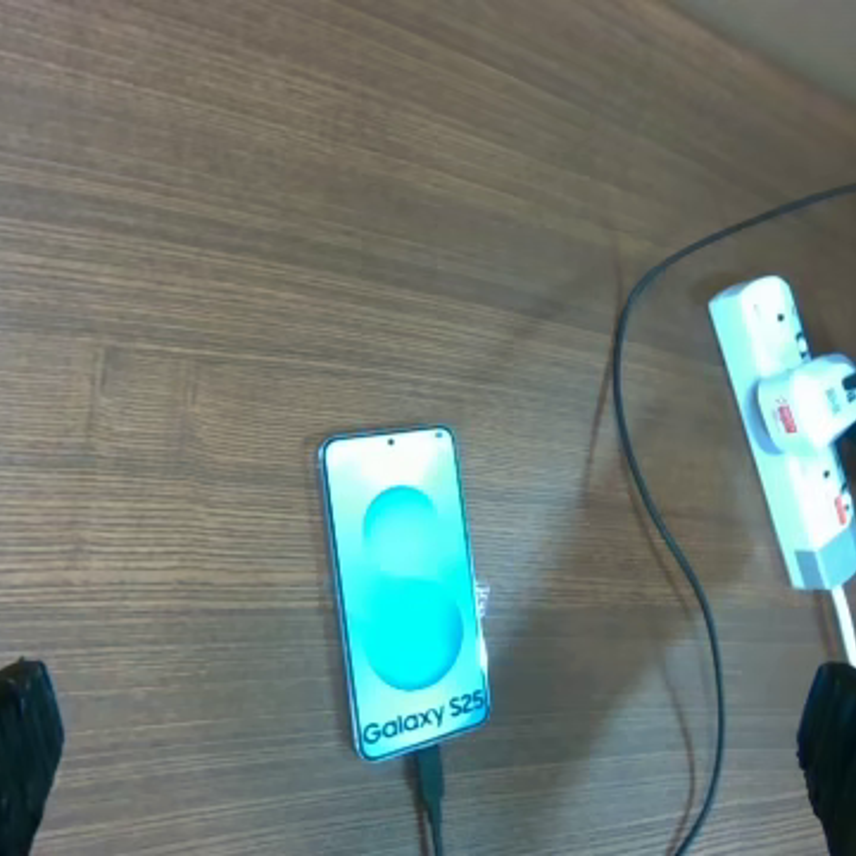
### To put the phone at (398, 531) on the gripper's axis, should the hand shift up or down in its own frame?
down

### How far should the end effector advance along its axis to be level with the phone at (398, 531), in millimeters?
233 mm

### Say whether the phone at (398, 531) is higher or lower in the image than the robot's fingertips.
higher

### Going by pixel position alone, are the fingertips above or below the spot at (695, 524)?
below

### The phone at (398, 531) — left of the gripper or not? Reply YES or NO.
YES

